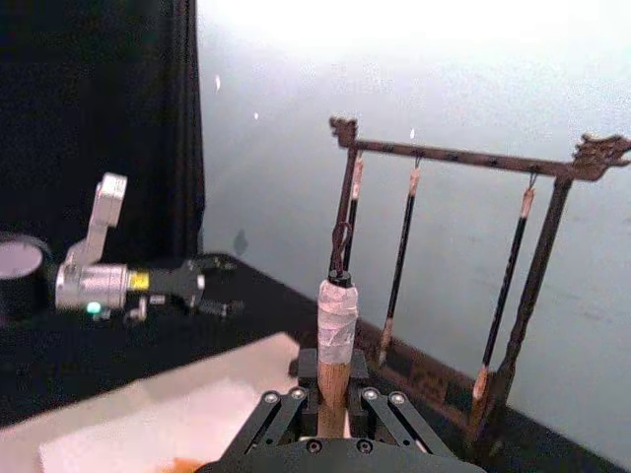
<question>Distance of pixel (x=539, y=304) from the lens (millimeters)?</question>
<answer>Its depth is about 510 mm.</answer>
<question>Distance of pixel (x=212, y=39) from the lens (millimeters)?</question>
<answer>Around 1012 mm.</answer>
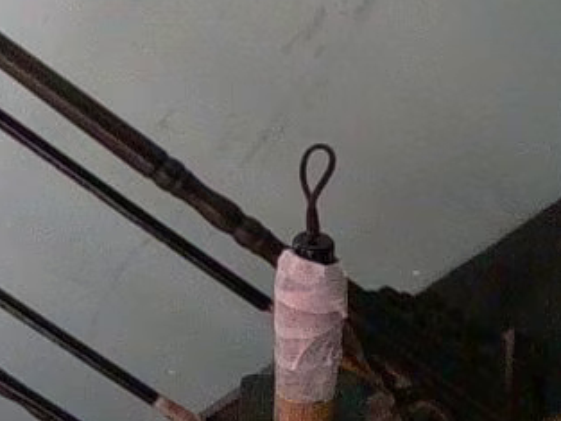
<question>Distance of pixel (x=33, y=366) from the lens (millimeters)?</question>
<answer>Its depth is about 772 mm.</answer>
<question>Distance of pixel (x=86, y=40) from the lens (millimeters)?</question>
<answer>Around 457 mm.</answer>
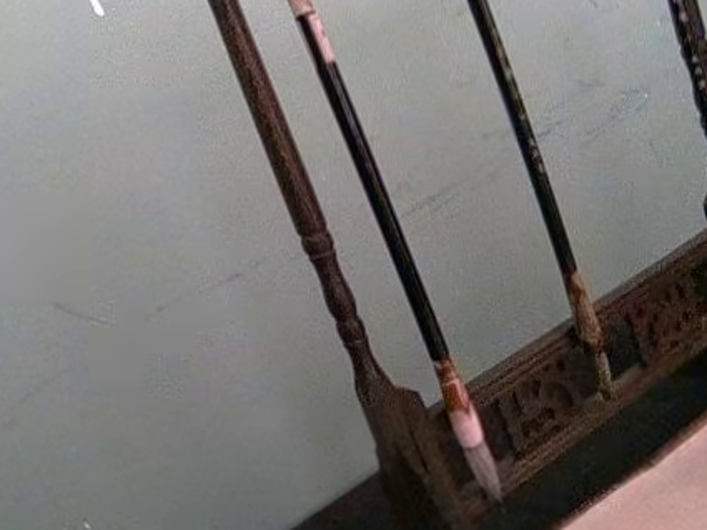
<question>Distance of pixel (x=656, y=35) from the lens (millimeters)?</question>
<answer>Its depth is about 521 mm.</answer>
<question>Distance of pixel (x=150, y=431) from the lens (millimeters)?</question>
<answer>Around 404 mm.</answer>
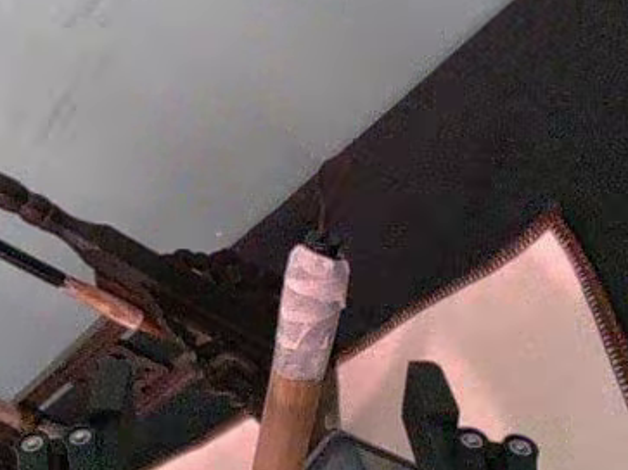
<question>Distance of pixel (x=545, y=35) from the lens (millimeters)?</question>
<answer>Its depth is about 333 mm.</answer>
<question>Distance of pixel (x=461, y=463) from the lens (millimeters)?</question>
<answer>Around 146 mm.</answer>
